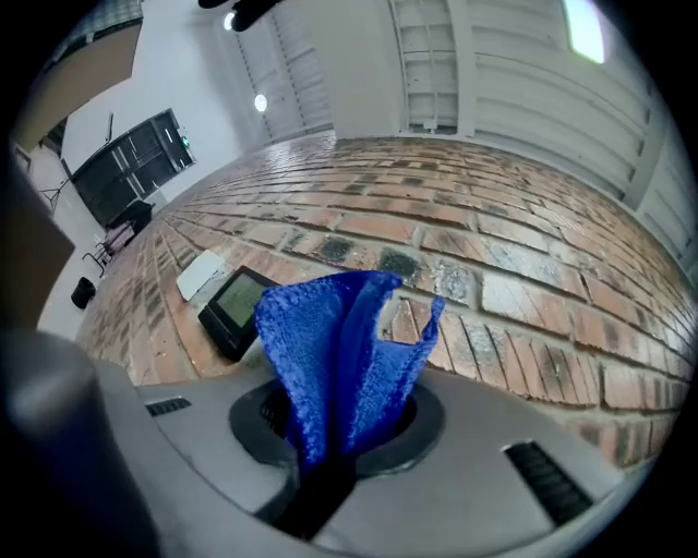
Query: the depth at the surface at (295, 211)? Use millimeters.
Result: About 293 mm.
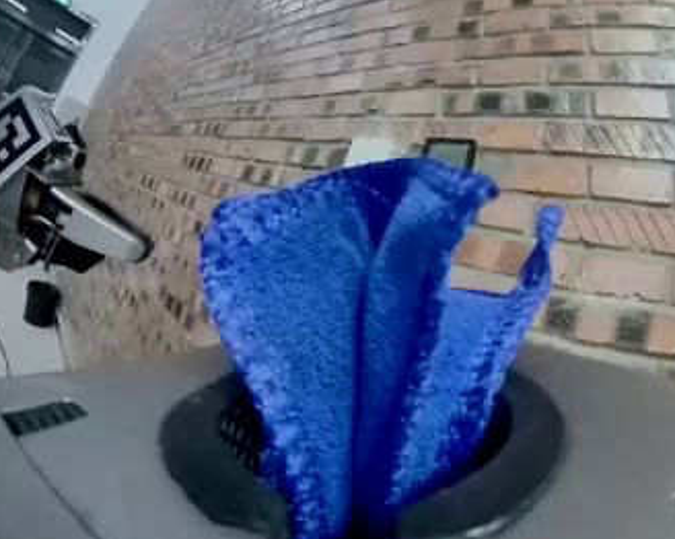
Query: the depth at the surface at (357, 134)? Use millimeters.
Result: About 573 mm.
